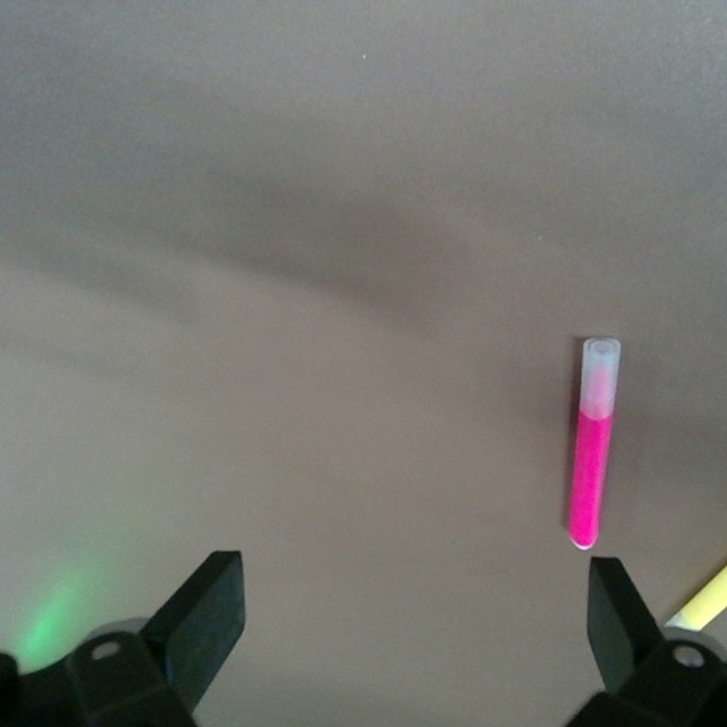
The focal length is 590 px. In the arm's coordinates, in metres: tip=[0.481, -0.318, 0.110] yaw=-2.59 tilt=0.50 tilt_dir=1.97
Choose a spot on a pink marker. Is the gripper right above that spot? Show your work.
Pink marker: pixel (592, 443)
Where the gripper would land: (449, 363)
Error right in the picture: about 0.067 m
Error up in the picture: about -0.039 m
Picture right, in the arm's axes = (cos(yaw), sin(yaw)) = (cos(-2.59), sin(-2.59)) = (-0.852, -0.524)
Picture up, in the arm's axes = (-sin(yaw), cos(yaw)) = (0.524, -0.852)
Move = error right * picture right + error up * picture up = 0.067 * (-0.852, -0.524) + (-0.039) * (0.524, -0.852) = (-0.078, -0.002) m
Target = tip + move = (0.481, -0.318) + (-0.078, -0.002) = (0.403, -0.320) m
Length of the move = sqrt((-0.078)^2 + (-0.002)^2) = 0.078 m
Lined up (within 0.02 m)? 0.078 >= 0.02, so no
